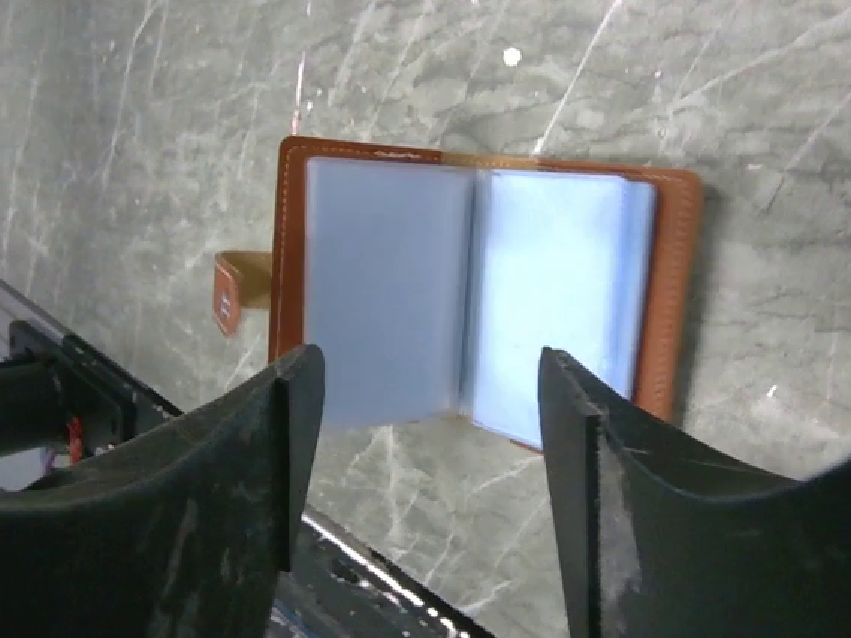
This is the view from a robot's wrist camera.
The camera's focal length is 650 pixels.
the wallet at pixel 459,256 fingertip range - 9.1 centimetres
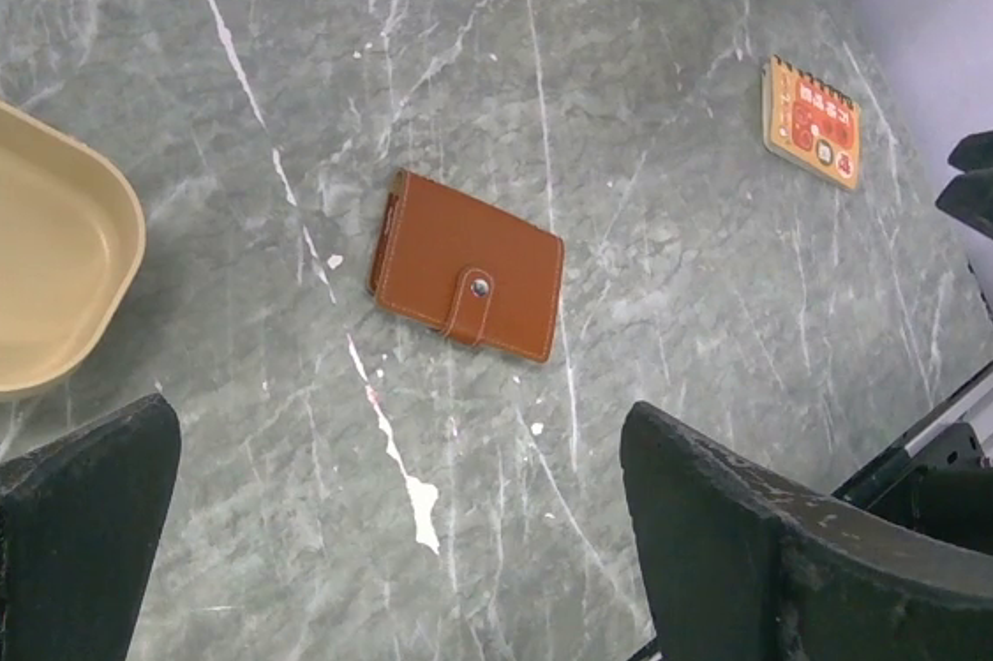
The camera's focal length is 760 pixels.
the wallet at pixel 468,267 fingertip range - 25.1 centimetres
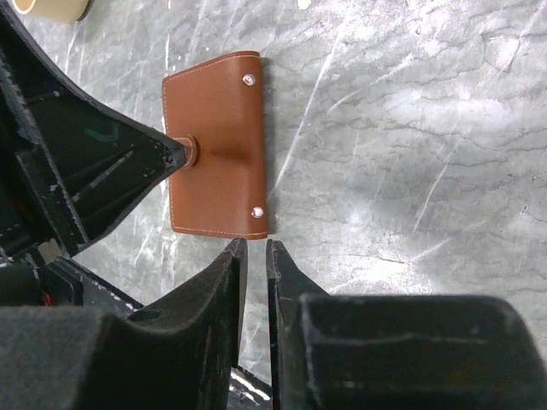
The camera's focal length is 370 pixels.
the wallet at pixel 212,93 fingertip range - 11.1 centimetres
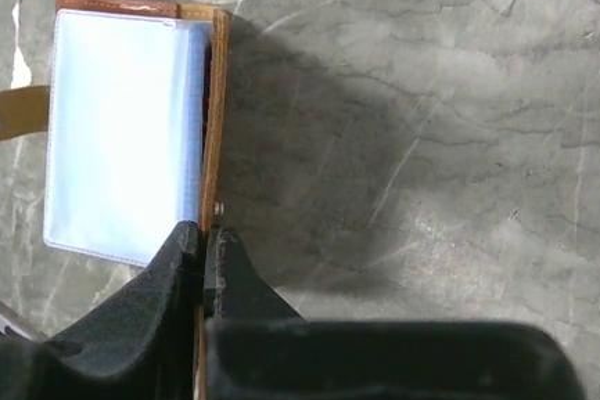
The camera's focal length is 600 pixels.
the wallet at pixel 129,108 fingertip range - 7.4 centimetres
